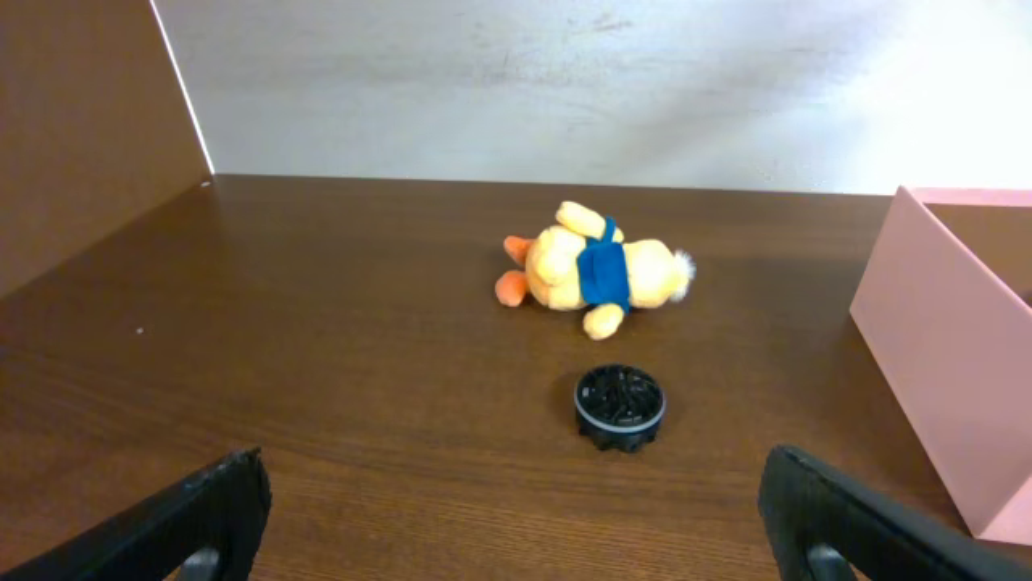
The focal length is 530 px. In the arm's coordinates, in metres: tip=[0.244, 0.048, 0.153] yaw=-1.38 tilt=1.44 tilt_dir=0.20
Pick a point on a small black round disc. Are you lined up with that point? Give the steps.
Small black round disc: pixel (618, 394)
Spot straight below the gripper: below the image
Offset right in the image: about 0.053 m
Offset up in the image: about 0.162 m
Image right, in the arm's axes = (cos(yaw), sin(yaw)) = (cos(-1.38), sin(-1.38)) = (0.190, -0.982)
Image up, in the arm's axes = (-sin(yaw), cos(yaw)) = (0.982, 0.190)
Move = offset right * image right + offset up * image up = 0.053 * (0.190, -0.982) + 0.162 * (0.982, 0.190) = (0.169, -0.021) m
New position = tip + move = (0.244, 0.048) + (0.169, -0.021) = (0.413, 0.027) m
Length of the move = sqrt(0.169^2 + (-0.021)^2) = 0.170 m
Lined up (within 0.02 m)? 0.170 >= 0.02, so no
